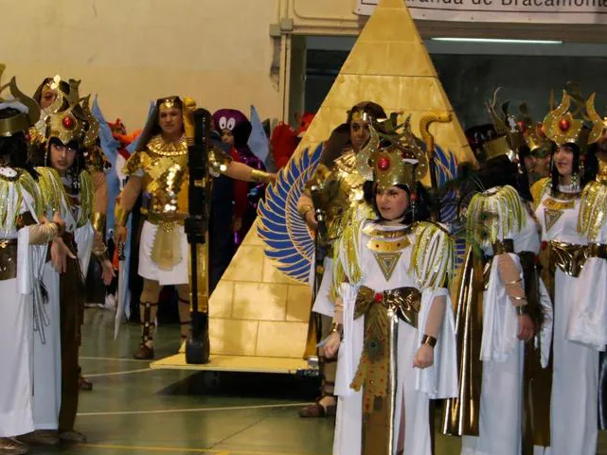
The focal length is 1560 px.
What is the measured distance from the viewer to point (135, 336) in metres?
13.2

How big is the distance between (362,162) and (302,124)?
763 cm

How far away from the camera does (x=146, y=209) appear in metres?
11.5

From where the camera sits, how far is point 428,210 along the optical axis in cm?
689

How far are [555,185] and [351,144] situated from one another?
5.59 ft

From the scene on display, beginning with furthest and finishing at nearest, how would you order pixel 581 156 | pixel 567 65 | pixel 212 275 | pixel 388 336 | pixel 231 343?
pixel 567 65 → pixel 212 275 → pixel 231 343 → pixel 581 156 → pixel 388 336

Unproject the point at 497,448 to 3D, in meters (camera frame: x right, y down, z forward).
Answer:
(0.94, 1.08, 7.57)

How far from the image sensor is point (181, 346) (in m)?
12.4

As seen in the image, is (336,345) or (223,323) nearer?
(336,345)

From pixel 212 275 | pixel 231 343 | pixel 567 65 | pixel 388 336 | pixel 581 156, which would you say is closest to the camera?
pixel 388 336

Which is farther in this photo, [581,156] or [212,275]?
[212,275]

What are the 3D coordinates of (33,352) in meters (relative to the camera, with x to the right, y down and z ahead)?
(-1.43, 0.66, 8.20)

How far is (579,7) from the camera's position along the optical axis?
1502 centimetres

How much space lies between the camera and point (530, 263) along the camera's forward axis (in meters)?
7.66

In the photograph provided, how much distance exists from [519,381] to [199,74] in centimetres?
973

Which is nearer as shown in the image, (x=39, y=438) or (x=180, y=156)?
(x=39, y=438)

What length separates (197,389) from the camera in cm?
1050

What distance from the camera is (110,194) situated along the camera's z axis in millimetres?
15160

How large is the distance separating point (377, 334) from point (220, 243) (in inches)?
263

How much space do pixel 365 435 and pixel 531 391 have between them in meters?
1.32

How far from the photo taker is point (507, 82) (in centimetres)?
1949

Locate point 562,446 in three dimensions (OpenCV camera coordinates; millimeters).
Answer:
(1307, 1107, 7897)

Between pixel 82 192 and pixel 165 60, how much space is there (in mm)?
7907
